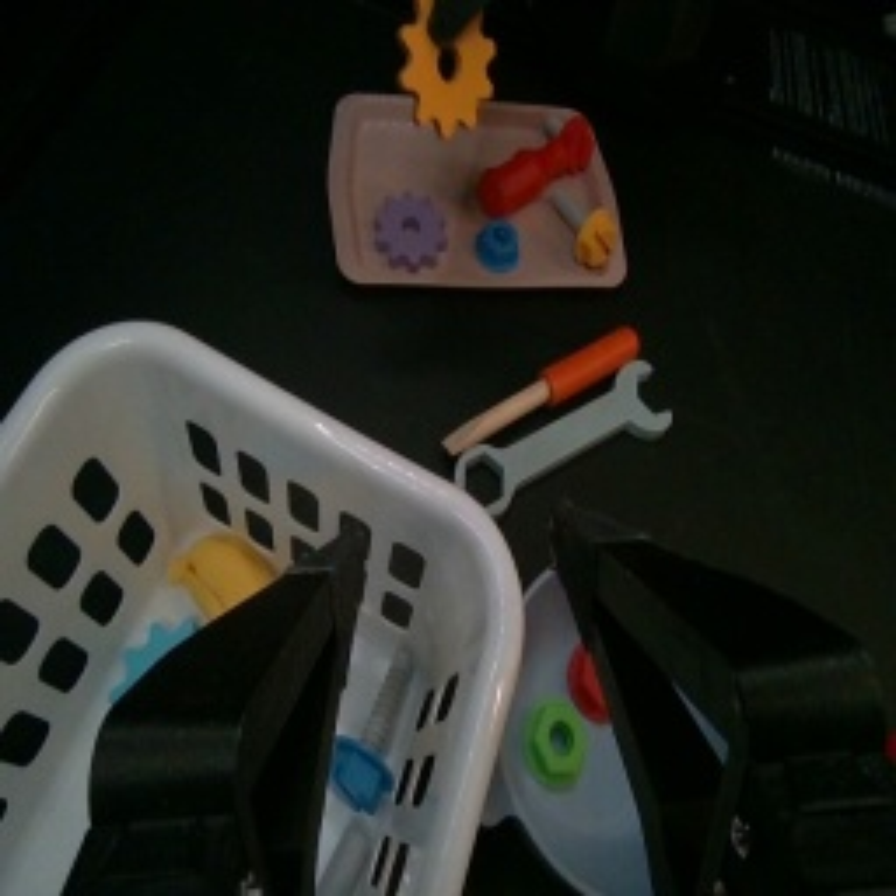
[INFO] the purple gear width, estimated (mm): 49
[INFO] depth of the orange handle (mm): 330
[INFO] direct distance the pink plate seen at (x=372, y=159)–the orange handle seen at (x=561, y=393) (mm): 192
